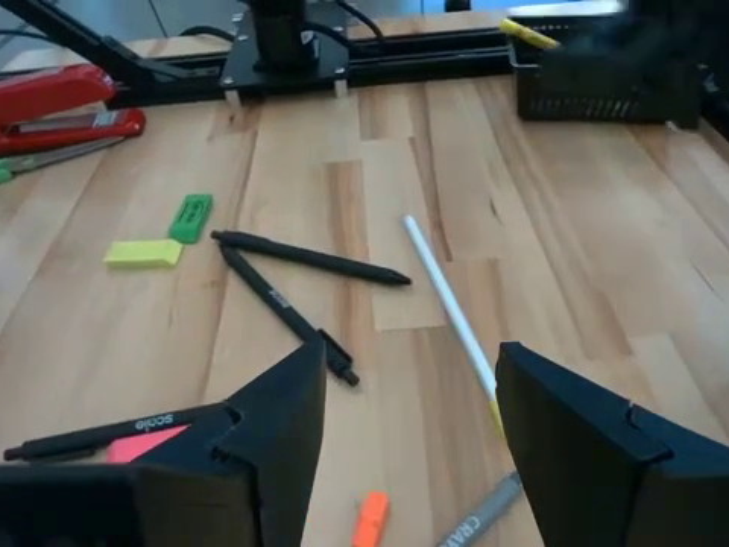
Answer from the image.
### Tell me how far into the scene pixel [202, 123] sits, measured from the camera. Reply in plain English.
The distance from the camera to pixel [202, 123] is 18.5in.

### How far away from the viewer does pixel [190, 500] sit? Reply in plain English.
In this image, the depth of pixel [190, 500] is roughly 1.7in.

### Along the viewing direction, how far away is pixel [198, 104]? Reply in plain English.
The photo places pixel [198, 104] at a depth of 19.7in.

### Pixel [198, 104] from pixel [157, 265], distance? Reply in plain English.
The actual distance between pixel [198, 104] and pixel [157, 265] is close to 9.2in.

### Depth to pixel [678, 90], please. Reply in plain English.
Pixel [678, 90] is at a depth of 15.4in.

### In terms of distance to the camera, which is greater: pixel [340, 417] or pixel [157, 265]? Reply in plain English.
For pixel [340, 417] versus pixel [157, 265], the deeper object is pixel [157, 265].

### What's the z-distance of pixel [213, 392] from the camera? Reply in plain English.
Pixel [213, 392] lies at roughly 10.4in from the camera.

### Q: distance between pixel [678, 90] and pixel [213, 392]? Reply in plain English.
The Euclidean distance from pixel [678, 90] to pixel [213, 392] measures 16.3in.

